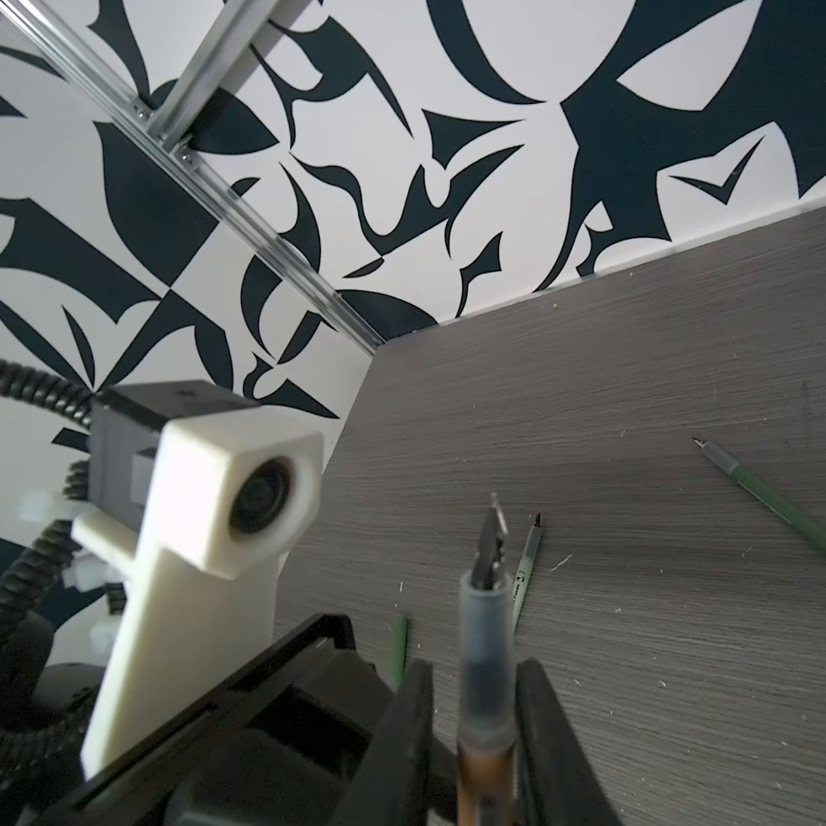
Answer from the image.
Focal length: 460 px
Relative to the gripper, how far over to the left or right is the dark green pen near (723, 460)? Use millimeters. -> Close to 193 millimeters to the right.
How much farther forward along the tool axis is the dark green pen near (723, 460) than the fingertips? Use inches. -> Estimated 9.4 inches.
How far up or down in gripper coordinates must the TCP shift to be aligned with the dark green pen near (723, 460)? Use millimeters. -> You'd move 99 millimeters down.
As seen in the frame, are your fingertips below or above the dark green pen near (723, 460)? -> In the frame, the fingertips are below the dark green pen near (723, 460).
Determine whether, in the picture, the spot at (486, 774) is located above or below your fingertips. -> The spot at (486, 774) appears below the fingertips in the picture.
